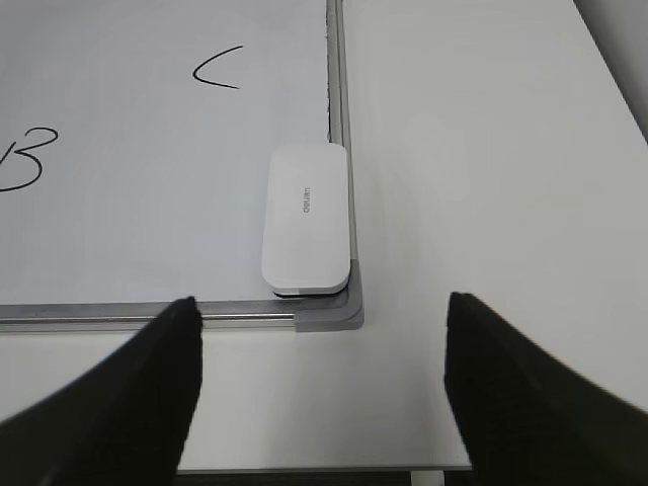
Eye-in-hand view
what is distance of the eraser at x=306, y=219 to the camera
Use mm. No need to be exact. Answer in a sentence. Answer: The distance from the camera to the eraser at x=306, y=219 is 353 millimeters.
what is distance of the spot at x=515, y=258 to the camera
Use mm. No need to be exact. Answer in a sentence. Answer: The distance from the camera to the spot at x=515, y=258 is 371 millimeters.
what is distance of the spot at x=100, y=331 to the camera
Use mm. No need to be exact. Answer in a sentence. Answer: The distance from the camera to the spot at x=100, y=331 is 345 millimeters.
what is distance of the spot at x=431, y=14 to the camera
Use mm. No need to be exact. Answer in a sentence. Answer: The distance from the camera to the spot at x=431, y=14 is 552 millimeters.
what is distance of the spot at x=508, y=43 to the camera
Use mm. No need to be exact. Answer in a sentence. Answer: The distance from the camera to the spot at x=508, y=43 is 519 millimeters.
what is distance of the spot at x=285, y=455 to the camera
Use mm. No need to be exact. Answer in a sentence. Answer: The distance from the camera to the spot at x=285, y=455 is 297 millimeters.
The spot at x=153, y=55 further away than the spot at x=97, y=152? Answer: Yes.
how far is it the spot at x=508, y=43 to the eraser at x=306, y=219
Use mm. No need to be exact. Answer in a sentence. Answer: In the real scene, the spot at x=508, y=43 and the eraser at x=306, y=219 are separated by 322 millimeters, point to point.
